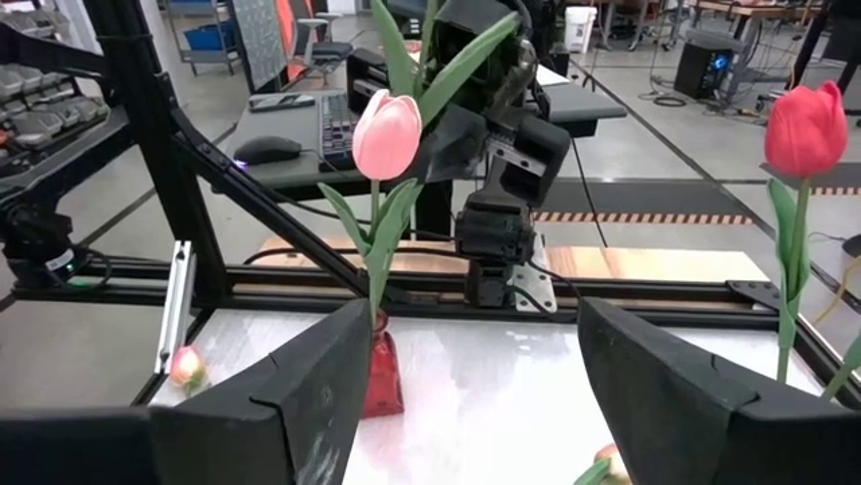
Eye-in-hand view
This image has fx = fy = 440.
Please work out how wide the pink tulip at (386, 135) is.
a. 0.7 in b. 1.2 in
b.
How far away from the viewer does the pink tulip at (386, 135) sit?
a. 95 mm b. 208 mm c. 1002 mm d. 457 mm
b.
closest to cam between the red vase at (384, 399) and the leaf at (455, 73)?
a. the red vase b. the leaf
b.
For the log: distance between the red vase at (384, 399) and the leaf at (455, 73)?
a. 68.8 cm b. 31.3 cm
b.
